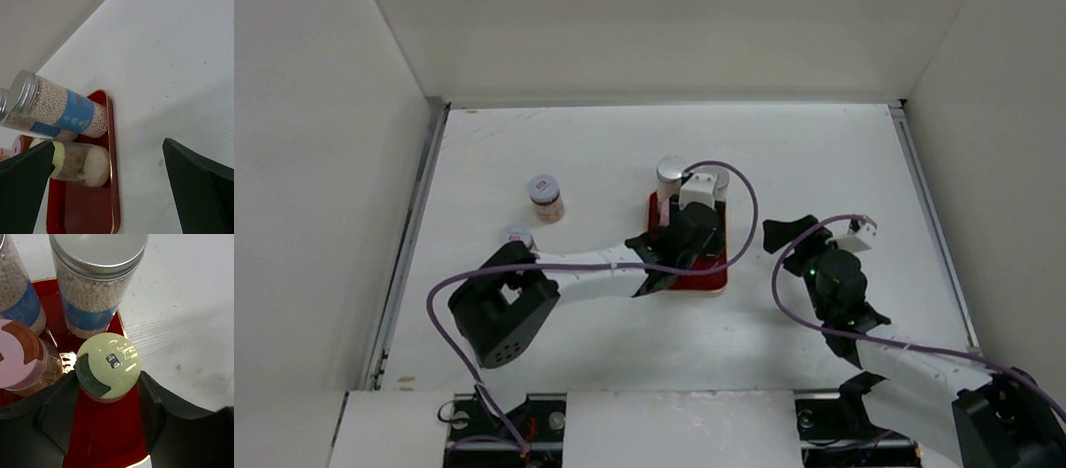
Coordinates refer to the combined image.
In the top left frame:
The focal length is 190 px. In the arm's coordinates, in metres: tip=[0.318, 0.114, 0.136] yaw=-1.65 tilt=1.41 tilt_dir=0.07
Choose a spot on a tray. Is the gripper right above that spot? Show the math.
Tray: at (84, 209)
Going straight down, the gripper lands at: (179, 167)
Error right in the image ≈ -0.170 m
Error up in the image ≈ -0.040 m
Image right, in the arm's axes = (cos(yaw), sin(yaw)) = (cos(-1.65), sin(-1.65)) = (-0.079, -0.997)
Image up, in the arm's axes = (-sin(yaw), cos(yaw)) = (0.997, -0.079)
Move = error right × image right + error up × image up = -0.170 × (-0.079, -0.997) + (-0.040) × (0.997, -0.079) = (-0.026, 0.173) m
Goal = tip + move = (0.318, 0.114) + (-0.026, 0.173) = (0.292, 0.287) m
Distance to move = √((-0.026)² + 0.173²) = 0.175 m
Lined up (within 0.02 m)? 0.175 ≥ 0.02, so no
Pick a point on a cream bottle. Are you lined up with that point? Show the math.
Cream bottle: at (79, 163)
Going straight down, the gripper lands at: (179, 167)
Error right in the image ≈ -0.110 m
Error up in the image ≈ 0.014 m
Image right, in the arm's axes = (cos(yaw), sin(yaw)) = (cos(-1.65), sin(-1.65)) = (-0.079, -0.997)
Image up, in the arm's axes = (-sin(yaw), cos(yaw)) = (0.997, -0.079)
Move = error right × image right + error up × image up = -0.110 × (-0.079, -0.997) + 0.014 × (0.997, -0.079) = (0.023, 0.109) m
Goal = tip + move = (0.318, 0.114) + (0.023, 0.109) = (0.341, 0.223) m
Distance to move = √(0.023² + 0.109²) = 0.111 m
Lined up (within 0.02 m)? 0.111 ≥ 0.02, so no
